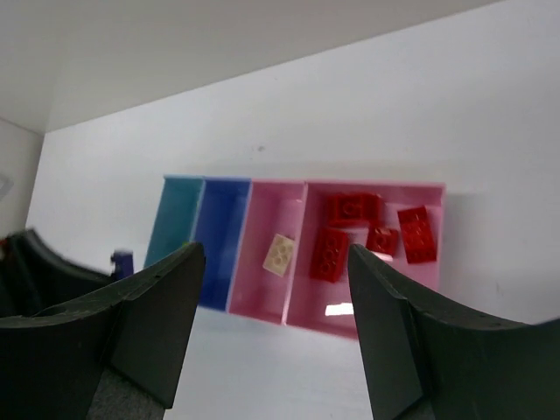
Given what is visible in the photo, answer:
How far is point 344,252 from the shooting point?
0.42m

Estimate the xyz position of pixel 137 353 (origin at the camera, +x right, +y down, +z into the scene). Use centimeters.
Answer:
(-3.9, 3.7, 8.7)

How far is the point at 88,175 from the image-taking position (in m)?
0.68

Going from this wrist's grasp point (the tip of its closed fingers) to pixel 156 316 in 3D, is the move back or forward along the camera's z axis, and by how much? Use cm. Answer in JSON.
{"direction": "back", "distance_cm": 5.0}

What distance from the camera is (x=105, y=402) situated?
7.5cm

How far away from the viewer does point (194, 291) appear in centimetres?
13.9

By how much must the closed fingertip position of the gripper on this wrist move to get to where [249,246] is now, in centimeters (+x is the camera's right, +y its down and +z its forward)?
(-4.2, 2.9, 28.1)

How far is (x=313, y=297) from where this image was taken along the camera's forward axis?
0.43 meters

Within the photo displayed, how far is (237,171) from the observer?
53.5 cm

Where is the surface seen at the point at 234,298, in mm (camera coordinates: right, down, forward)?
(-64, 108, 408)

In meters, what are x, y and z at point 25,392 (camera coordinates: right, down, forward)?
(-0.043, 0.030, 0.055)

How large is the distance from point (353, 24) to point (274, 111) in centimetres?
16.4

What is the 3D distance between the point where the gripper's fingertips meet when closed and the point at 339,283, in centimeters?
29.2

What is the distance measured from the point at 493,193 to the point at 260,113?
1.135ft

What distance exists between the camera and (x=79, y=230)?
0.65 m

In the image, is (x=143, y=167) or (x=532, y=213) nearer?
(x=532, y=213)

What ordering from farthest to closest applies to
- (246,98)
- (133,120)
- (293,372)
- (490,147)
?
(133,120) > (246,98) > (293,372) > (490,147)

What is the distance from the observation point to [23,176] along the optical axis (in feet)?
2.48

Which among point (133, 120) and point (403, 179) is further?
point (133, 120)

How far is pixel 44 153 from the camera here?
0.77 m

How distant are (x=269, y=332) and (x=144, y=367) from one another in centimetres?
37.7

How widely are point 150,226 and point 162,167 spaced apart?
105 millimetres

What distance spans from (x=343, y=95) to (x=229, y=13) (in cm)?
18.9

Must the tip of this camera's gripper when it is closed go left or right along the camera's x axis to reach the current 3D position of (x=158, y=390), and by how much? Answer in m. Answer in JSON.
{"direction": "left", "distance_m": 0.033}

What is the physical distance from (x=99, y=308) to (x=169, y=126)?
595 millimetres

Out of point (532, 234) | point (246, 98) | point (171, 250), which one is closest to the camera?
point (532, 234)

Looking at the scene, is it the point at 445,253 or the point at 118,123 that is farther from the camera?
the point at 118,123
